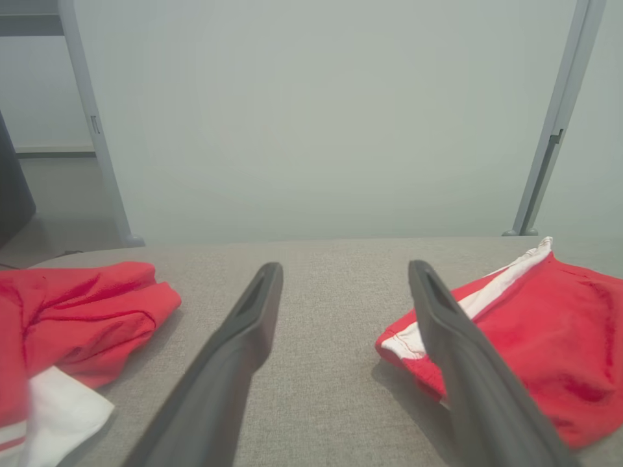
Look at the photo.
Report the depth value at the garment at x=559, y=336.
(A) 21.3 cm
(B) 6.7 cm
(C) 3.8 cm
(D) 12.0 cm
(A) 21.3 cm
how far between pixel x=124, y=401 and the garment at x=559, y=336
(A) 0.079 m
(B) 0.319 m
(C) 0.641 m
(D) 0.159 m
(B) 0.319 m
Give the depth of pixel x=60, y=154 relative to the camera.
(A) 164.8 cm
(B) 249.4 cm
(B) 249.4 cm
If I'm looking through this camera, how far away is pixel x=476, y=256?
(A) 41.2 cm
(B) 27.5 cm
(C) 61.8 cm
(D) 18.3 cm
(A) 41.2 cm
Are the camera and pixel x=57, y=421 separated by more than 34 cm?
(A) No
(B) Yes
(A) No
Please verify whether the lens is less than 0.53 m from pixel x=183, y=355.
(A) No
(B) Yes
(B) Yes
